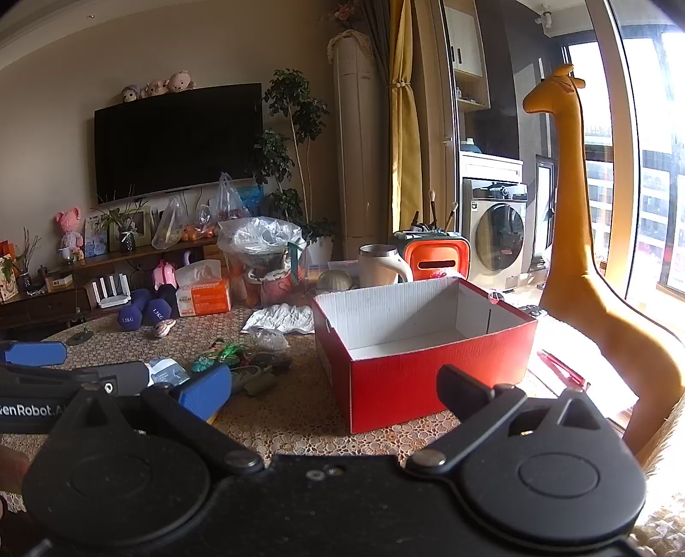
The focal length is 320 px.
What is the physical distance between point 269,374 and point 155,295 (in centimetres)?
50.7

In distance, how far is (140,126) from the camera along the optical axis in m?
1.580

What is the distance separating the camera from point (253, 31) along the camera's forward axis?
1.636m

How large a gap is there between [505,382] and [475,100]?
2.551 metres

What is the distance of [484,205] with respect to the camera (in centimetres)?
187.5

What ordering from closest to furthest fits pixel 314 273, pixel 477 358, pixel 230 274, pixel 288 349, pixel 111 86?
pixel 477 358 < pixel 288 349 < pixel 230 274 < pixel 314 273 < pixel 111 86

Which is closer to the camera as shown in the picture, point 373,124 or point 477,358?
point 477,358

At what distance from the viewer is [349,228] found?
2025 millimetres

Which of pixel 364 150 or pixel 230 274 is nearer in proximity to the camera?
pixel 230 274

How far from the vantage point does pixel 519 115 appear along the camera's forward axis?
185.8 cm

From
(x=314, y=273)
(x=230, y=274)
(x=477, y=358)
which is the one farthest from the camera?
(x=314, y=273)

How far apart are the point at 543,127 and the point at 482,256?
1332 millimetres

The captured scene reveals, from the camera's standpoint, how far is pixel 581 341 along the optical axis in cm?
49.7

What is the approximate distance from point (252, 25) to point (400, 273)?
86.69 inches

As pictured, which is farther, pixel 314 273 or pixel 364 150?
pixel 364 150

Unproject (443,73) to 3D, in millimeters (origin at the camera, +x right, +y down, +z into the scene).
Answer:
(635, -1281, 1477)

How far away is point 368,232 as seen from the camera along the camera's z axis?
1.975 meters

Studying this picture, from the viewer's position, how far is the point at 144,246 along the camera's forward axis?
5.834 ft

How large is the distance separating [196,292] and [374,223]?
1.432 m

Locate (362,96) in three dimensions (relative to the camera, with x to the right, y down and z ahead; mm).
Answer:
(165, -1190, 1676)

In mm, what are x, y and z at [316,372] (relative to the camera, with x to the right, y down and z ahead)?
(-31, 126, 495)

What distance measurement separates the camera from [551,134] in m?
2.008

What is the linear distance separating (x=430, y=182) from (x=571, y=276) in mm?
1101
